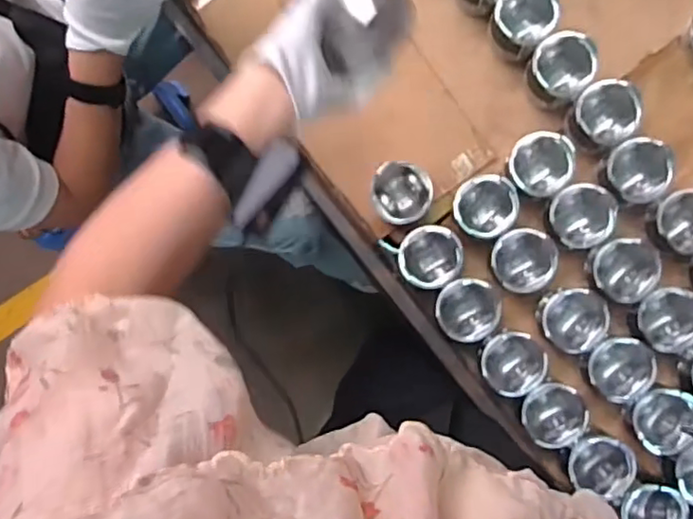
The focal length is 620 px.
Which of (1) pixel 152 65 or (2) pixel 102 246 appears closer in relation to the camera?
(2) pixel 102 246

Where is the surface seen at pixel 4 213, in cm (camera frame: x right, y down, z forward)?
(-37.1, -5.0, 67.1)

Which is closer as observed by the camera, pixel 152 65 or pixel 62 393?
pixel 62 393

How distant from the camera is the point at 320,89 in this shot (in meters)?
0.50

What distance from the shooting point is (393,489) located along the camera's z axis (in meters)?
0.28

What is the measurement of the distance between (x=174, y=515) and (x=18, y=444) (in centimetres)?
10.4

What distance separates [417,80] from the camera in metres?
0.89

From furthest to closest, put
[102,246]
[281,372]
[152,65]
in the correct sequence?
[281,372], [152,65], [102,246]

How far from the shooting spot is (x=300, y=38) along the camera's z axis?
1.603 feet

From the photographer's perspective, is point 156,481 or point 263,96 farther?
point 263,96

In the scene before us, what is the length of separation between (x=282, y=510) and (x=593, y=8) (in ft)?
2.88

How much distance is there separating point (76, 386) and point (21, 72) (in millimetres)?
561

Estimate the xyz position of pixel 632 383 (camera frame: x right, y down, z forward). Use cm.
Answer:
(37.0, 16.0, 80.1)

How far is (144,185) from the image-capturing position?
43.3 centimetres

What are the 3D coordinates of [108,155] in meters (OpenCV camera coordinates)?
(-0.289, -0.126, 0.753)

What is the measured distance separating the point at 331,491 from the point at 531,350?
631 millimetres

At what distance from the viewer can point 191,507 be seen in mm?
221

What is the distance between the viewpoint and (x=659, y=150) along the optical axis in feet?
2.57

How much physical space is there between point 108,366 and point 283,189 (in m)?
0.18

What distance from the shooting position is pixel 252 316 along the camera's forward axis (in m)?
1.40

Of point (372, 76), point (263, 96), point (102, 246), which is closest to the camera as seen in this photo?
point (102, 246)

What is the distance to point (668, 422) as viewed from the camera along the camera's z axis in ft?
2.66

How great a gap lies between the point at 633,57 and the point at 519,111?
0.19 meters
